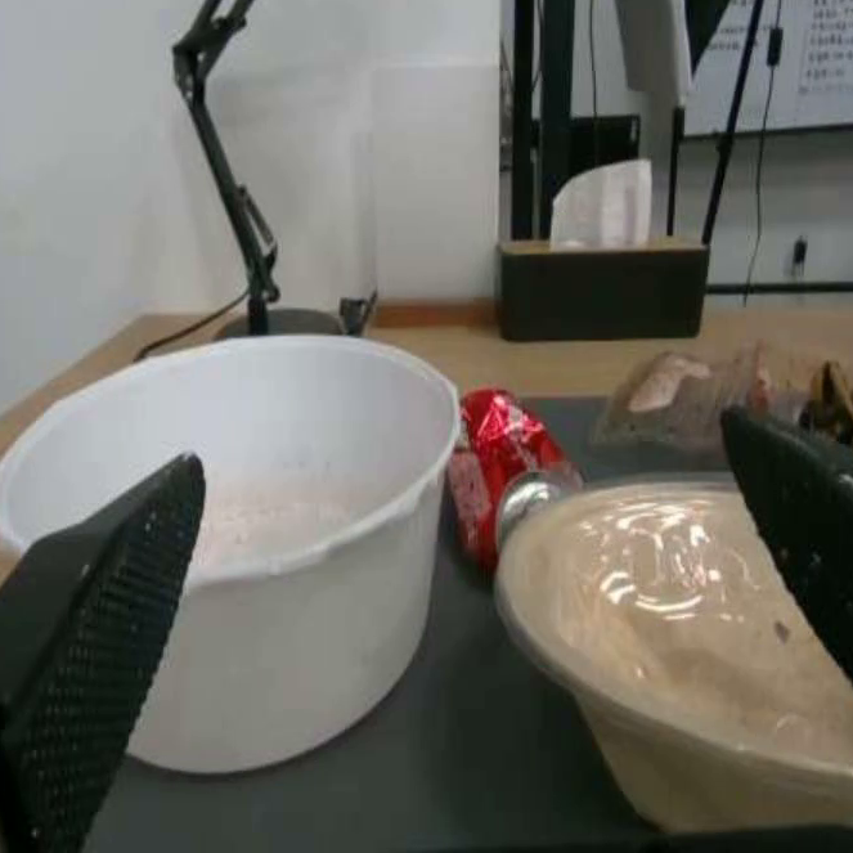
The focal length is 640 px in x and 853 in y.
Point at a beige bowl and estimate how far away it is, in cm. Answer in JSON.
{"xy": [640, 591], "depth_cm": 28.9}
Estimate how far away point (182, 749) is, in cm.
26.0
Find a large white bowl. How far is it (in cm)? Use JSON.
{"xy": [323, 436], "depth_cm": 43.6}
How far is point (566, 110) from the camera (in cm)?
89.0
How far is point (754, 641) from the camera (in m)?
0.28
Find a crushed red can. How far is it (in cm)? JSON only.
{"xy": [507, 443], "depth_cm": 44.1}
